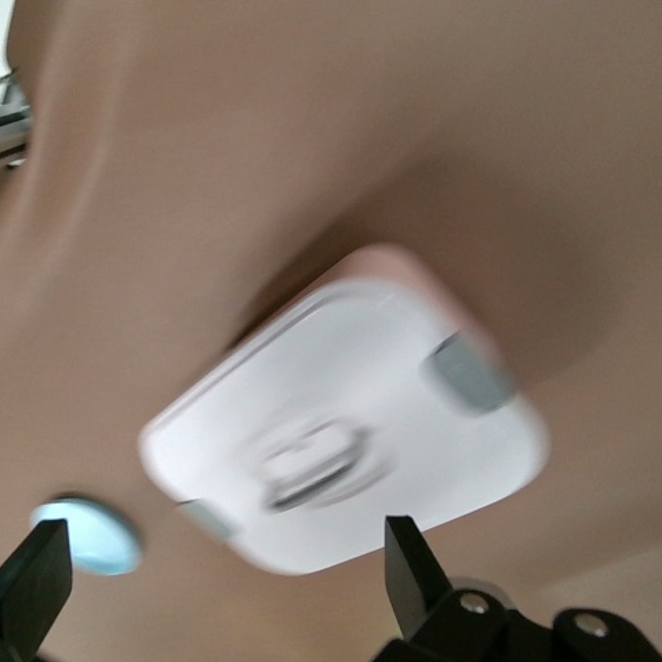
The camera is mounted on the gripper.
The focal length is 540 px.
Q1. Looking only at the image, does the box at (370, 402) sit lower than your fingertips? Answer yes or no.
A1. No.

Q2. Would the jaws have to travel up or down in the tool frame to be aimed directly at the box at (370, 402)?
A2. Down.

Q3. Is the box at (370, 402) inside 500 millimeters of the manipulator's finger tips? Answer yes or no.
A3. Yes.

